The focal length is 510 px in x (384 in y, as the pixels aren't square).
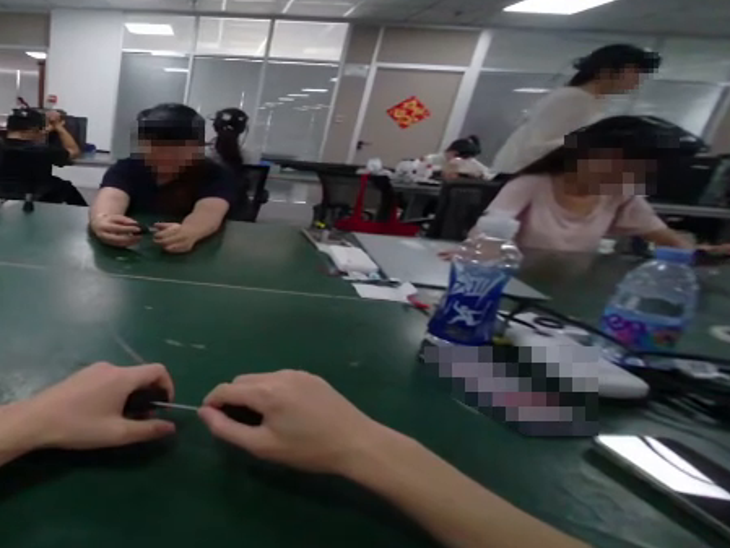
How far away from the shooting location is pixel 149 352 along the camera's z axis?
1.758ft

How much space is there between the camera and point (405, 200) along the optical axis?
174.04 inches

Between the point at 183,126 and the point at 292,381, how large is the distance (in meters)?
1.051

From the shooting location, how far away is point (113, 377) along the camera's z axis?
0.361 meters

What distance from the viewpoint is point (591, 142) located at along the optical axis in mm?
1709

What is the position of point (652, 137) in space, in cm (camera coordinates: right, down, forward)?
(64.5, -45.8, 160.0)

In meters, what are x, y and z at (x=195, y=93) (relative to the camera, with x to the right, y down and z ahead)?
(-1.740, -2.681, 5.278)

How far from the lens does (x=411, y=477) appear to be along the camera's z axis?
1.195ft

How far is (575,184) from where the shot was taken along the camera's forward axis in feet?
5.726

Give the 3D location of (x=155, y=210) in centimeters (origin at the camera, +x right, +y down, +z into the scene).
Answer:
(-56.6, -23.4, 136.7)

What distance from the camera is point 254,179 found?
2.683 meters

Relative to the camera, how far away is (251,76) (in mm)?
5393

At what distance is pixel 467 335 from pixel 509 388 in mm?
83

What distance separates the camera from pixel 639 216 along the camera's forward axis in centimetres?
199.9
